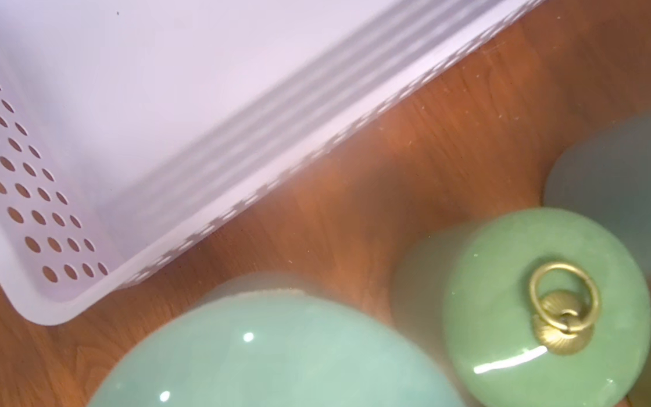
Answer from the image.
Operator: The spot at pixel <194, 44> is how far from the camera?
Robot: I'd estimate 24.2 cm.
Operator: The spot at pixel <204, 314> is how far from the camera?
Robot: I'd estimate 6.7 cm.
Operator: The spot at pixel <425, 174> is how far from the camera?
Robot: I'd estimate 24.7 cm.
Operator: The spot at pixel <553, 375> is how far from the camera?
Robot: I'd estimate 14.9 cm.
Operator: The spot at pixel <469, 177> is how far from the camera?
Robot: I'd estimate 25.0 cm.
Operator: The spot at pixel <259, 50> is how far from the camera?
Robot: I'd estimate 24.5 cm.
